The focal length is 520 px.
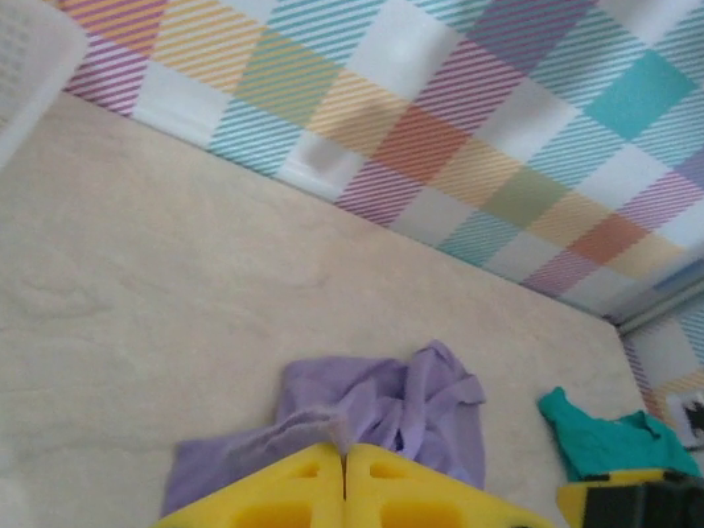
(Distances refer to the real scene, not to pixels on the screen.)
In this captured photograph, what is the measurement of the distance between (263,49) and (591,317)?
2.217 ft

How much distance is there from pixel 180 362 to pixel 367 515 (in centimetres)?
40.2

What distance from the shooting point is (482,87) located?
1.854ft

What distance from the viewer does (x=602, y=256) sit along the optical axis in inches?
31.55

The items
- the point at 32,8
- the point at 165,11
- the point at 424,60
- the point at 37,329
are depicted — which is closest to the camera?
the point at 37,329

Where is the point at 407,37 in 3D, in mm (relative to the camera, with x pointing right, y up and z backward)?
(55, 223, -517)

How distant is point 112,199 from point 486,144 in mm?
419

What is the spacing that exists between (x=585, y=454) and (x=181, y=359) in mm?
478

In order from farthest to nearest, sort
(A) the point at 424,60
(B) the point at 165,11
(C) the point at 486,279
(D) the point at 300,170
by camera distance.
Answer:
(C) the point at 486,279 > (D) the point at 300,170 > (A) the point at 424,60 > (B) the point at 165,11

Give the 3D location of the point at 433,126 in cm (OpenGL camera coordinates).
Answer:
(9.4, 15.8, -60.0)

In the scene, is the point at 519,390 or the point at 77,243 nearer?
the point at 77,243

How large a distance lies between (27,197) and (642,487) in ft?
1.724

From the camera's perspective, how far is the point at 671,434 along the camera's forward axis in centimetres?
71.0

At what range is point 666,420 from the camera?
33.03 inches

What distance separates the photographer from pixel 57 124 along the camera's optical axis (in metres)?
0.507

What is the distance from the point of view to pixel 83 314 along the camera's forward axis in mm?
413

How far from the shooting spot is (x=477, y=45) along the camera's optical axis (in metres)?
0.527

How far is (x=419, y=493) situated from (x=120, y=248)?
1.491ft

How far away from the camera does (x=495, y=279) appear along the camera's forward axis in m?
0.778

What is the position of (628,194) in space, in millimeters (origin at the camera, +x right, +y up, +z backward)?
(370, 93, -702)

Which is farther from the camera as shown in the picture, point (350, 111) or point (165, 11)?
point (350, 111)

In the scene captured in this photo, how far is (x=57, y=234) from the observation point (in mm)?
441
